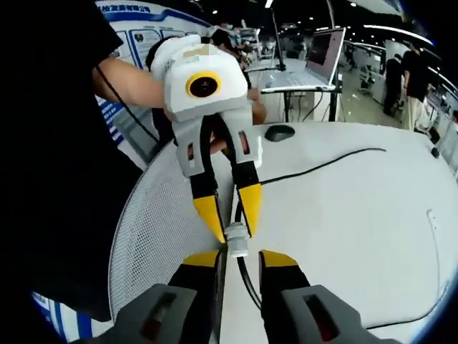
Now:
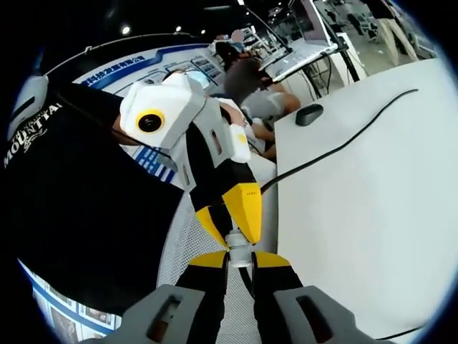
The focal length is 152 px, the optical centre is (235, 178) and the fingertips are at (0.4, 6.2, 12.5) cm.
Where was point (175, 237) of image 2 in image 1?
[131, 220]
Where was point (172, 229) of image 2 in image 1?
[128, 211]
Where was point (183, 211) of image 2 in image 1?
[142, 192]
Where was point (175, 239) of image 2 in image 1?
[131, 222]
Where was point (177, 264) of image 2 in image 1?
[132, 250]
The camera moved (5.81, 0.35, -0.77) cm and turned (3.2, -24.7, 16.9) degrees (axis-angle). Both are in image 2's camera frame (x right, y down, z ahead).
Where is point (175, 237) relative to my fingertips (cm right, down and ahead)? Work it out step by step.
In image 1: (131, 220)
Lens distortion: too large to triangulate
Estimated depth ≈ 23.0 cm
Right of the camera ≈ -10.1 cm
Down from the camera ≈ 10.1 cm
From the fingertips = (right, down, depth) - fingertips = (-10.1, 10.1, 23.0) - (0.4, 6.2, 12.5) = (-10.5, 3.9, 10.5) cm
Is that point where the fingertips would close? no
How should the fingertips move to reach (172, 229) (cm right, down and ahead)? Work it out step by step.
In image 1: (128, 211)
Lens distortion: too large to triangulate
Estimated depth ≈ 23.7 cm
Right of the camera ≈ -10.8 cm
Down from the camera ≈ 8.9 cm
From the fingertips = (right, down, depth) - fingertips = (-10.8, 8.9, 23.7) - (0.4, 6.2, 12.5) = (-11.2, 2.7, 11.2) cm
Is that point where the fingertips would close? no
